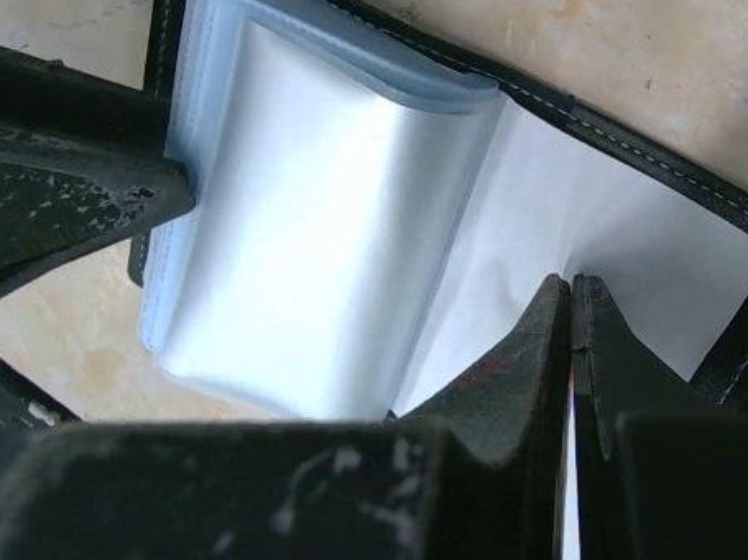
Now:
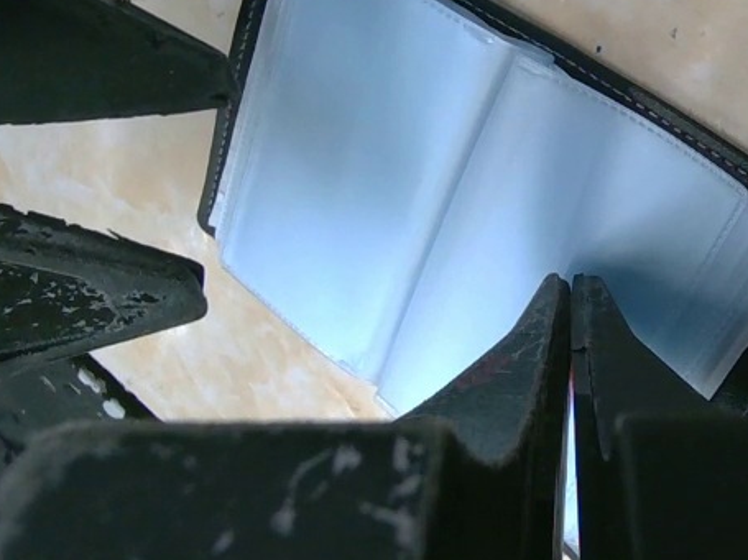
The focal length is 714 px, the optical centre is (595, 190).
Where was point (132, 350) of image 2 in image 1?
[88, 384]
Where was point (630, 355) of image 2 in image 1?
on the gripper
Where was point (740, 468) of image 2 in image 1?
on the gripper
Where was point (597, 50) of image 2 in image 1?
[570, 98]
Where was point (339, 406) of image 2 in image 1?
hidden
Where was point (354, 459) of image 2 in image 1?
on the gripper
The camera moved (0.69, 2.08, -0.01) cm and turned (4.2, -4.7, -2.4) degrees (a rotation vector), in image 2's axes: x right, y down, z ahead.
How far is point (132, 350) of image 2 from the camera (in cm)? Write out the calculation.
Same point in image 1: (88, 384)
Lens distortion: too large to triangulate
Depth ≈ 24.8 cm
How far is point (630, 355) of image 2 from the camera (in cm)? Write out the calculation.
Same point in image 1: it moves with the camera, so can't triangulate
Depth ≈ 9.8 cm
